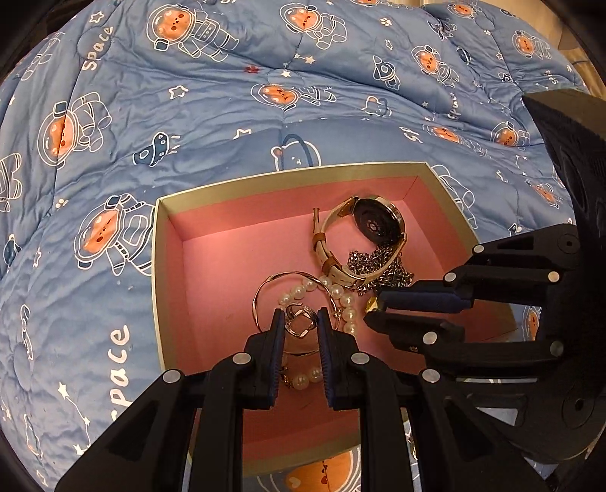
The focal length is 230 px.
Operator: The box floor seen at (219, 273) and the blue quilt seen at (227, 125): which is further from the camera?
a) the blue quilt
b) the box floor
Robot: a)
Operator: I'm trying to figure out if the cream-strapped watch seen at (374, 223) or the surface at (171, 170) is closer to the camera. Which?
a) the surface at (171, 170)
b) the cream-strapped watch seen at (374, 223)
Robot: b)
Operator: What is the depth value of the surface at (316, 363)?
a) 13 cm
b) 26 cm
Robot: a)
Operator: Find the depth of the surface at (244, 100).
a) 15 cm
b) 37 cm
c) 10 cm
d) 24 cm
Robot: d)
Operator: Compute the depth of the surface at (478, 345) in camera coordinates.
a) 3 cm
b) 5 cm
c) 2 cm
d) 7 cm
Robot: d)
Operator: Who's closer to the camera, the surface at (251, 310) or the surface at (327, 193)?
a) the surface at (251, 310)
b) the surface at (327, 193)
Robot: a)
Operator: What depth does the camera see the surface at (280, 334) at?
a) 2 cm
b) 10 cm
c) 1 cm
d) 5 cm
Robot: b)
